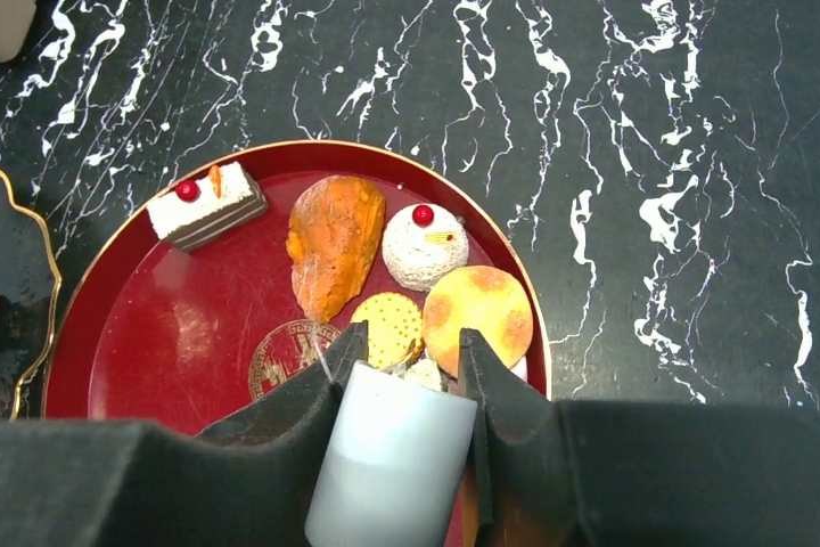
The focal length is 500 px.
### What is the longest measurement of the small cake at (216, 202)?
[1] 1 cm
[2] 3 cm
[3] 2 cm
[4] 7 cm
[4] 7 cm

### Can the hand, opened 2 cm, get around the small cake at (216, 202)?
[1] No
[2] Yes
[1] No

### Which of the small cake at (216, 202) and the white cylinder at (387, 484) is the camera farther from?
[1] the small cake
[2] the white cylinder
[1] the small cake

